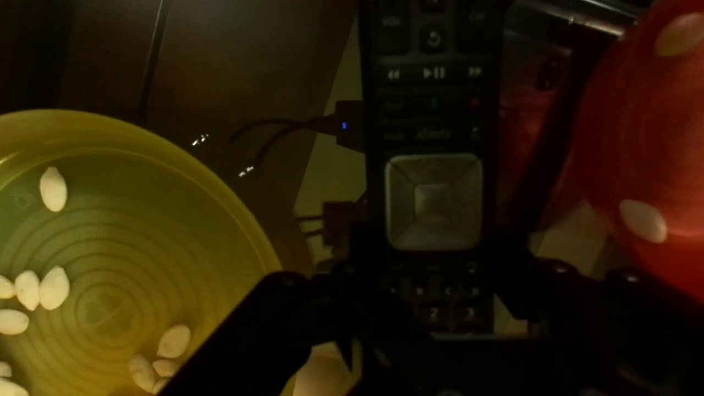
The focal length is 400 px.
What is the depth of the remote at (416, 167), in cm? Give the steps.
Actual span ~ 4.4 cm
Opposite edges: (367, 167), (495, 167)
Span in pixels = 495 - 367 = 128 px
Depth = focal length * actual span / span in pixels = 400 * 4.4 / 128 = 13.8 cm
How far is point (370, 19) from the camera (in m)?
0.130
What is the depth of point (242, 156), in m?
0.263
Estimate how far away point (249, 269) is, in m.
0.173
